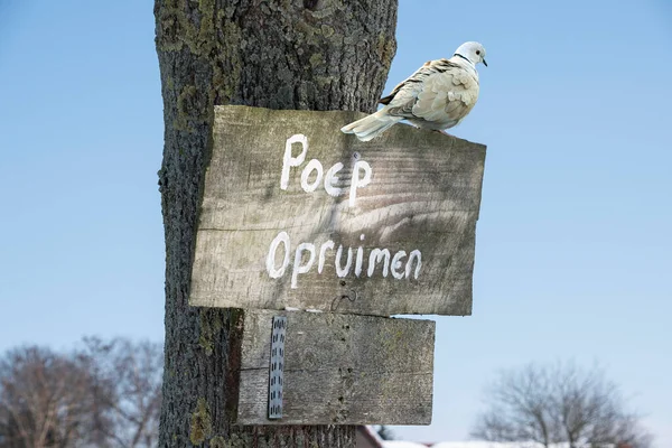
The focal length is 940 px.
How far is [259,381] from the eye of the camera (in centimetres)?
267

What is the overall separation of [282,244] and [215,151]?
0.33m

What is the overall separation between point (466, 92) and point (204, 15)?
89 centimetres

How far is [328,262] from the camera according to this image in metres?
2.81

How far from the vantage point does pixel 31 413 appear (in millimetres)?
46000

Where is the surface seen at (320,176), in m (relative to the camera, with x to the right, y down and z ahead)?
(-0.04, -0.14, 2.78)

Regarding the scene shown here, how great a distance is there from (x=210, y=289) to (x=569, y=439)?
4116 centimetres

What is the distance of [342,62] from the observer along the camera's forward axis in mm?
3057

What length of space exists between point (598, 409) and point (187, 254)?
41.7 metres

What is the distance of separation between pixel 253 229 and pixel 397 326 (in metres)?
0.61

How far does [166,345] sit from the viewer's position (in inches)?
122

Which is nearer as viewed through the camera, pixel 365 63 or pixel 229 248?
pixel 229 248

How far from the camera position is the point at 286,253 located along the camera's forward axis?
2736 millimetres

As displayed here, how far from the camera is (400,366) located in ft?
9.80

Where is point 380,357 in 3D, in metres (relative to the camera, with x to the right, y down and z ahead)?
(0.14, 0.42, 2.93)

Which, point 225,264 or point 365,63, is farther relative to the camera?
point 365,63

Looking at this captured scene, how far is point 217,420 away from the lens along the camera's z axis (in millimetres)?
2898

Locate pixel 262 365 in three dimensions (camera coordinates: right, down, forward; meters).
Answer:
(-0.21, 0.40, 2.67)

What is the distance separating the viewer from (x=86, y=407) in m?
47.0

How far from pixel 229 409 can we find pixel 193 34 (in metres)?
1.22
